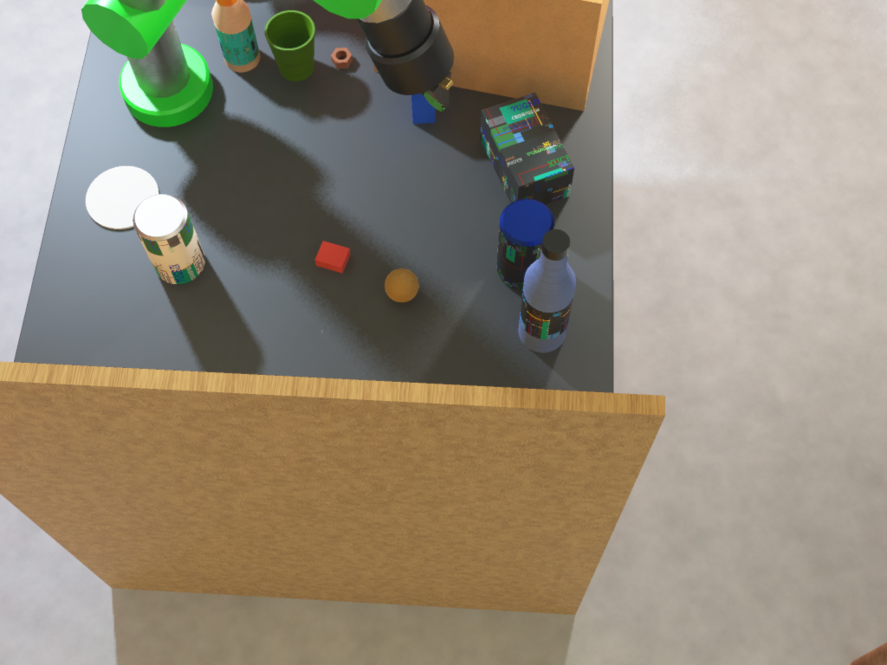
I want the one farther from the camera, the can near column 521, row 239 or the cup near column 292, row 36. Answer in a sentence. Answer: Of the can near column 521, row 239 and the cup near column 292, row 36, the one with the larger depth is the cup.
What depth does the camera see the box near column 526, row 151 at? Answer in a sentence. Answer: The z-distance from the camera to the box near column 526, row 151 is 1.52 meters.
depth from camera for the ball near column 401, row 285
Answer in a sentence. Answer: The range from the camera to the ball near column 401, row 285 is 1.47 meters.
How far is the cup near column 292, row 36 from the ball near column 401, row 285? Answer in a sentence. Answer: In the real scene, the cup near column 292, row 36 and the ball near column 401, row 285 are separated by 0.42 meters, point to point.
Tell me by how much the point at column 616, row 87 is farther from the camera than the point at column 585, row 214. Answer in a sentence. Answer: Seen from the camera, the point at column 616, row 87 lies further off than the point at column 585, row 214 by about 0.82 meters.
